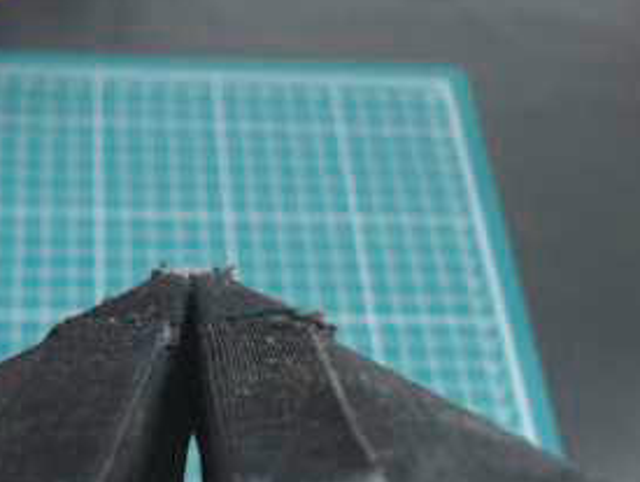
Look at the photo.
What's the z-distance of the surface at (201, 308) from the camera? about 14.4 cm
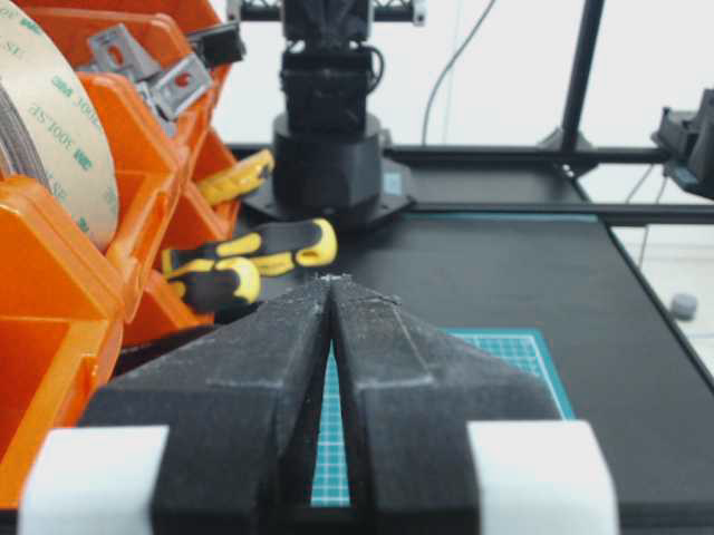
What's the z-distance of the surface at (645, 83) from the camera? about 185.2 cm
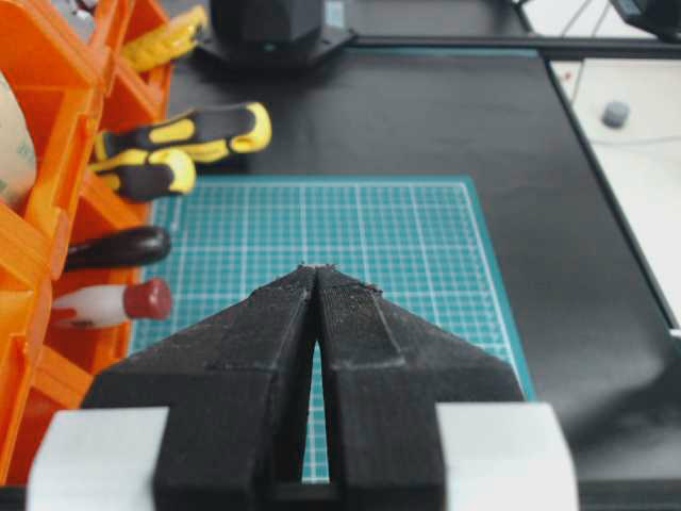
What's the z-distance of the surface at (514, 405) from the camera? about 7.1 cm
